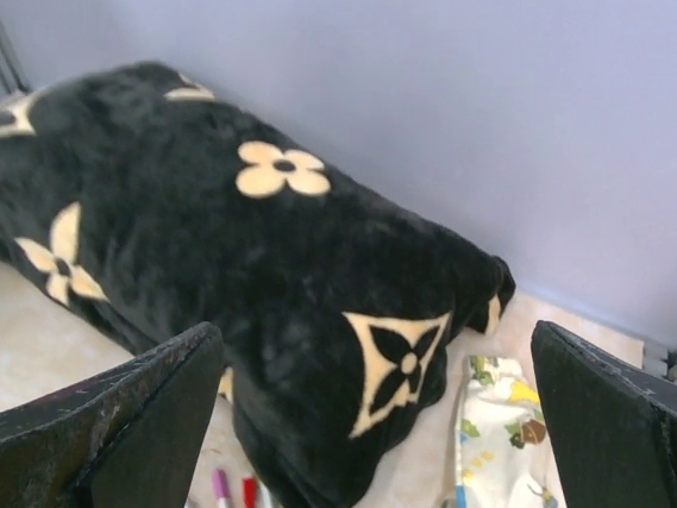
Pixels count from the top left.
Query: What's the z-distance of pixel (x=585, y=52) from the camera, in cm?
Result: 51.5 centimeters
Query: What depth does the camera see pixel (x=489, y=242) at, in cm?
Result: 74.6 centimeters
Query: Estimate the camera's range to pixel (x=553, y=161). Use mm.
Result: 613 millimeters
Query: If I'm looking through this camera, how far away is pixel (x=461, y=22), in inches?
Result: 21.9 inches
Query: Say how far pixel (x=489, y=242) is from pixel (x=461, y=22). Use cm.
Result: 31.7 centimeters
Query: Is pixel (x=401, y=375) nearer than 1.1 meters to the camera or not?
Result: yes
